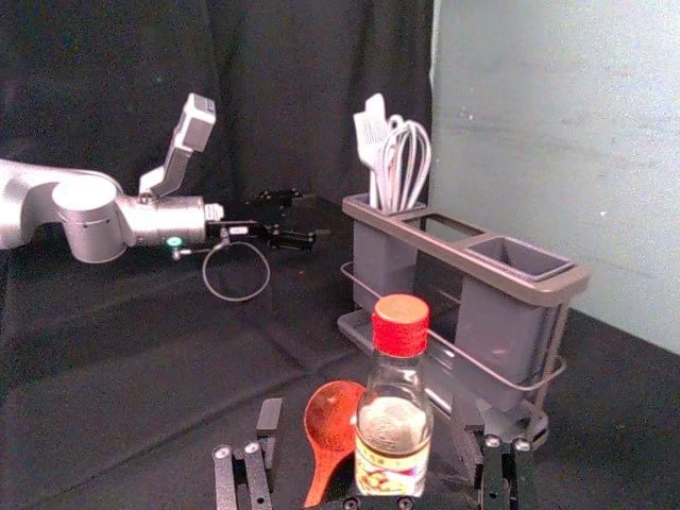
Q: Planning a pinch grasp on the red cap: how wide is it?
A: It measures about 2.8 cm.
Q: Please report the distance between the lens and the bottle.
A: It's about 22.2 cm away.
